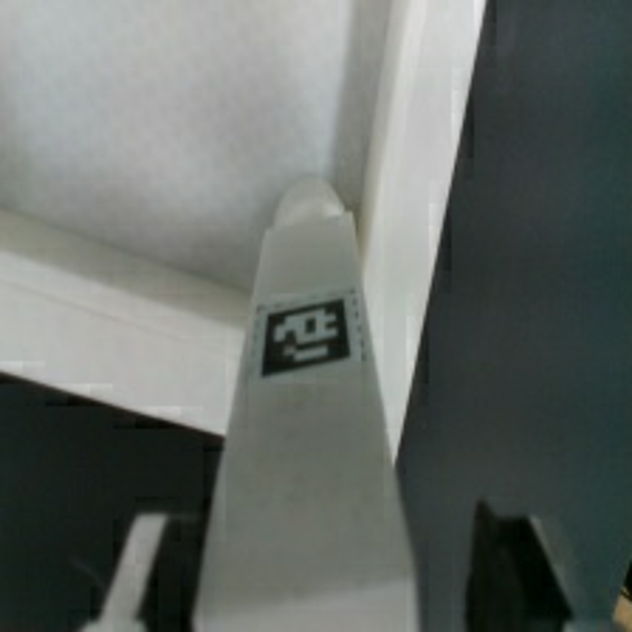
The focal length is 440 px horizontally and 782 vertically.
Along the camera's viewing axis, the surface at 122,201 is 18.5 cm out.
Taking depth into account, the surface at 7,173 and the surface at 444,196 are 17.3 cm apart.
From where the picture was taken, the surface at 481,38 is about 18.6 cm away.
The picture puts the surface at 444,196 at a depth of 16.9 cm.
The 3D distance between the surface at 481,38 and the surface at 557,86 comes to 3.7 cm.
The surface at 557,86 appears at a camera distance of 19.3 cm.
